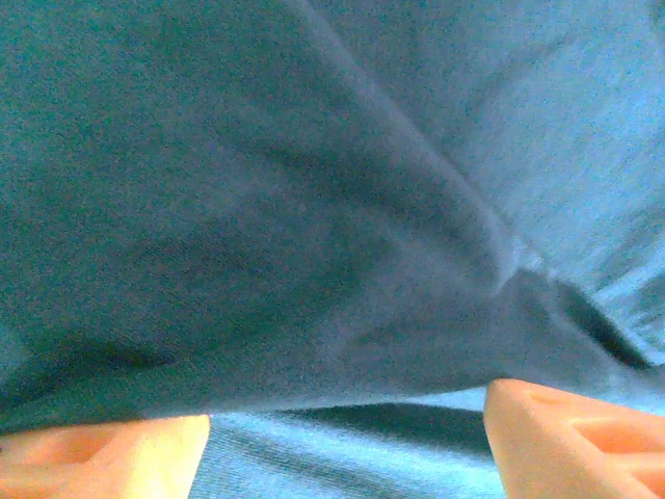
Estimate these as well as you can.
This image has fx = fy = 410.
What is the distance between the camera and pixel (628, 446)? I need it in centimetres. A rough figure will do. 7 cm
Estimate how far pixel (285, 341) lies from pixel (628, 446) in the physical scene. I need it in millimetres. 66 mm
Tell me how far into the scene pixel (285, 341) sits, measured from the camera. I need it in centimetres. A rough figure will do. 9 cm
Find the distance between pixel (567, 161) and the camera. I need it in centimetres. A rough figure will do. 13 cm
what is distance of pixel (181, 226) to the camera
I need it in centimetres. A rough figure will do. 9 cm
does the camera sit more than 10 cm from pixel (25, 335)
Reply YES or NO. NO
